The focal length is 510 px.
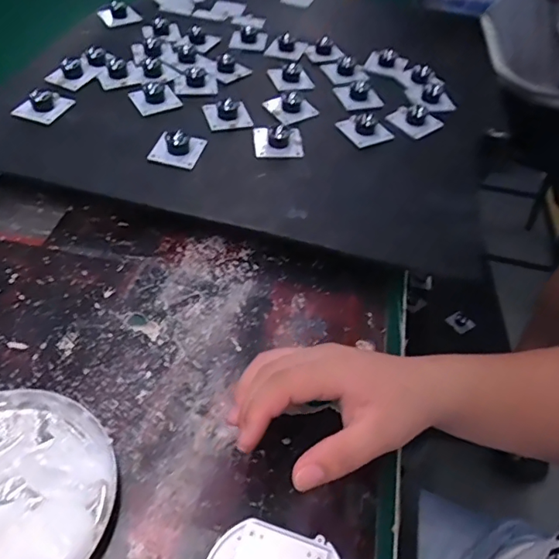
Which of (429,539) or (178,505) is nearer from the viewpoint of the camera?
(178,505)

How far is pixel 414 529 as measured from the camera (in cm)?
49.5

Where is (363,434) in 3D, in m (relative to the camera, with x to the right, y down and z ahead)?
(0.044, 0.082, 0.271)

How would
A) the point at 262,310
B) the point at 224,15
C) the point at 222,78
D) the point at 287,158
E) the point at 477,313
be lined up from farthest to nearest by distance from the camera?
the point at 477,313 > the point at 224,15 > the point at 222,78 > the point at 287,158 > the point at 262,310

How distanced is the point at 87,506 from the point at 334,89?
48.2 centimetres

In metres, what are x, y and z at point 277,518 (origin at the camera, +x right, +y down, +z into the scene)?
(-0.001, 0.138, 0.297)

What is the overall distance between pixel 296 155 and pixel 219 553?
1.130ft

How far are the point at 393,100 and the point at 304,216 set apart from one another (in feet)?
0.924

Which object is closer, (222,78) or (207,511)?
(207,511)

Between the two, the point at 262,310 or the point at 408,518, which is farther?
the point at 408,518

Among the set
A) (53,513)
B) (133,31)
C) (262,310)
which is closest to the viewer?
(53,513)

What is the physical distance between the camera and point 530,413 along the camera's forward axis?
0.354m

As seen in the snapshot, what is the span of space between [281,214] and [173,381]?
0.163m

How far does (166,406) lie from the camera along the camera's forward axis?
13.35 inches

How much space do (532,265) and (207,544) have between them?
131.6 centimetres

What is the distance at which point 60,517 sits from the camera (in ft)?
0.908

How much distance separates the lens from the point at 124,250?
0.434 meters

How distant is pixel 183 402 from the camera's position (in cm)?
34.3

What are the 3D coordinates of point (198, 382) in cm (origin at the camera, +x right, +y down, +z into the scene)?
(-5.5, 7.1, 35.3)

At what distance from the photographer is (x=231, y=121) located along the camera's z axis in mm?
506

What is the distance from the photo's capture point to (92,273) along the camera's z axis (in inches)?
16.18

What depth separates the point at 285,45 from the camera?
64.0cm

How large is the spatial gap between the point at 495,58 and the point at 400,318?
74.6 centimetres
